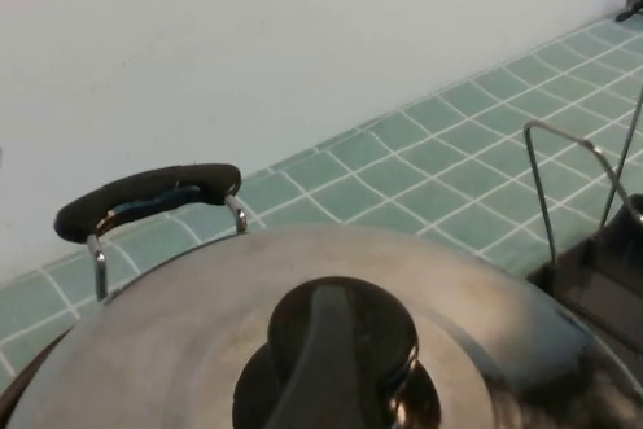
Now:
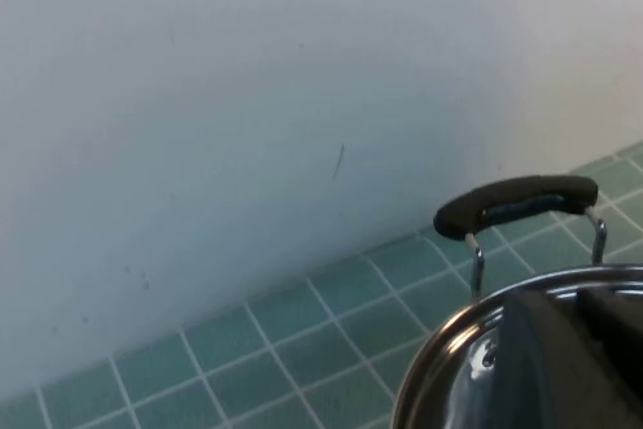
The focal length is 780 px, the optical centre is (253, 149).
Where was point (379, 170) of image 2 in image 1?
[50, 169]
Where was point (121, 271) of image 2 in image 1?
out of view
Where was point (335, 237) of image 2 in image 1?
[2, 250]
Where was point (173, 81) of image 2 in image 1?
out of view
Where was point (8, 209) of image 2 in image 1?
out of view
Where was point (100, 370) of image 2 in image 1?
out of view
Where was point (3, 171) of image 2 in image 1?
out of view
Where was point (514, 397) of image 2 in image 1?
on the gripper
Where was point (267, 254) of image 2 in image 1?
out of view
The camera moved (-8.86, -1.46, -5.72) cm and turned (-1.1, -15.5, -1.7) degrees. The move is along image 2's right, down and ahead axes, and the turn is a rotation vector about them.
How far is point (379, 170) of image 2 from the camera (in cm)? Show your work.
In image 1: (50, 169)
Lens distortion: small
Without the rotation = (50, 169) rotated by (1.1, 15.5, 1.7) degrees = (265, 151)
Shift in x = 265 - 379 = -114 px
Pixels from centre = 265 - 253 = 12 px
Depth = (focal length * move right - pixels from centre * move ahead) / shift = (780 * (-8.86) - 12 * (-5.72)) / (-114) = (-6910.8 - (-68.64)) / (-114) = -6842.16 / (-114) = 60.0 cm
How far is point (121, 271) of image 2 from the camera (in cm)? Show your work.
In image 1: out of view, so can't triangulate
Depth by eye ≈ 55.2 cm
